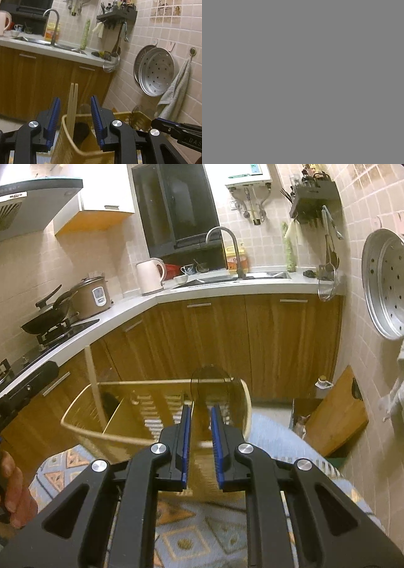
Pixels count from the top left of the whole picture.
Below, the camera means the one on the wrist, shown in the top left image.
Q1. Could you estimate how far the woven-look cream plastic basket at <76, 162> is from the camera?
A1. 12.8 centimeters

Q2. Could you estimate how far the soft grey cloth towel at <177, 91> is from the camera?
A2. 48.4 centimeters

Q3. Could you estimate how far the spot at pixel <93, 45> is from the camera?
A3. 140.5 centimeters

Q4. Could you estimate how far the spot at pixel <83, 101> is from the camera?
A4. 117.5 centimeters

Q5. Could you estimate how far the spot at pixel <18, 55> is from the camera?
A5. 80.8 centimeters

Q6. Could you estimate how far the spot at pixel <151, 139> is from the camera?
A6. 7.4 centimeters

